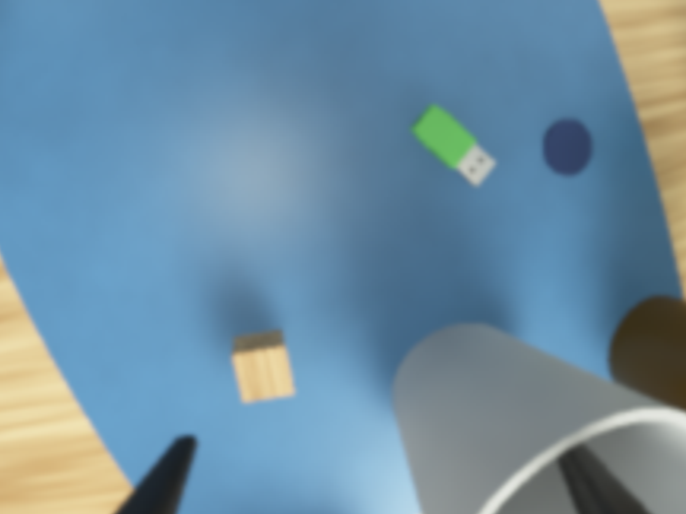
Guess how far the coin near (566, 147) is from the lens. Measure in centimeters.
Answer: I'd say 22.3 cm.
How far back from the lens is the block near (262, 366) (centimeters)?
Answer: Close to 20.4 cm.
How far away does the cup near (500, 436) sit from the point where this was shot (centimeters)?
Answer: I'd say 13.9 cm.
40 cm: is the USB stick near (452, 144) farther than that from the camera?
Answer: no
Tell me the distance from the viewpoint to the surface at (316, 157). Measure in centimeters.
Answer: Roughly 21.1 cm from the viewpoint.
